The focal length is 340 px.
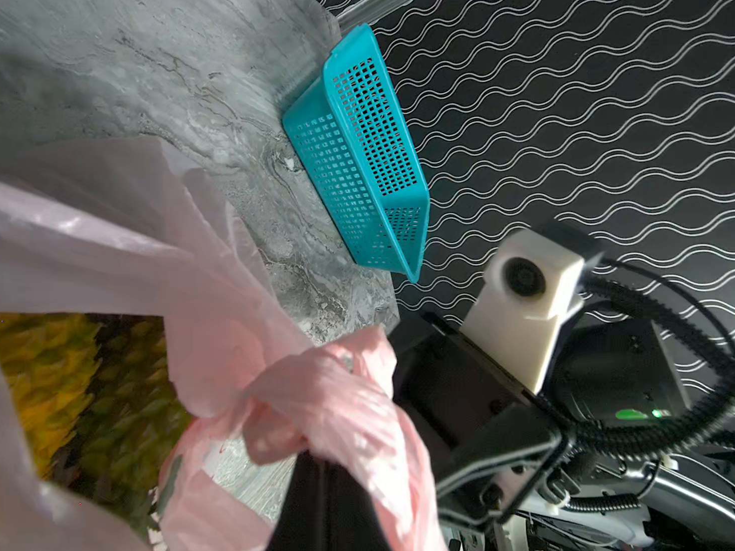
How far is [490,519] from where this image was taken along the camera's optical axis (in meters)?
0.17

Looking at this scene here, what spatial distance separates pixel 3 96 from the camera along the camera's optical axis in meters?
0.19

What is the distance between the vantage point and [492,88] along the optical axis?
0.65 m

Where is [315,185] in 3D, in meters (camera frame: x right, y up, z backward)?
(-0.083, 0.131, -0.506)

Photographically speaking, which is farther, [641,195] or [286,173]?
[641,195]

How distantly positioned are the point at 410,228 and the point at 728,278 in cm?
48.6

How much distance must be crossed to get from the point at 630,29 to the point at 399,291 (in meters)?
0.59

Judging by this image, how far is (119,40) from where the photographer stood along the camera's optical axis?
0.26 meters

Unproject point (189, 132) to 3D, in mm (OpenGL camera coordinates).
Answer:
(-181, 136, -314)

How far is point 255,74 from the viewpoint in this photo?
41.6cm

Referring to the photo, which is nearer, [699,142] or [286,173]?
[286,173]

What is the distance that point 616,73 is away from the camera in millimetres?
580

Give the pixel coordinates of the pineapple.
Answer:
[81, 382]

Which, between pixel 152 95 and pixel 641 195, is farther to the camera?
pixel 641 195

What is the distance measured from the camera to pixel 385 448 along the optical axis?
86 mm

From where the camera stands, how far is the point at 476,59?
25.73 inches

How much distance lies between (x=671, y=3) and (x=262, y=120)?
0.64m
